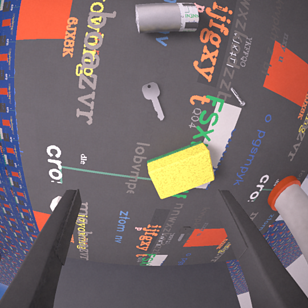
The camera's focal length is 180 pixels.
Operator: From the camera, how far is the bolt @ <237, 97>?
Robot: 22.3 cm.
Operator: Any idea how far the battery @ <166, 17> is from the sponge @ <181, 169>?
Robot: 18.2 cm.
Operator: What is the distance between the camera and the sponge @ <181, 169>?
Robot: 24.2 cm.
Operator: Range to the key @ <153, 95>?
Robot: 21.4 cm.
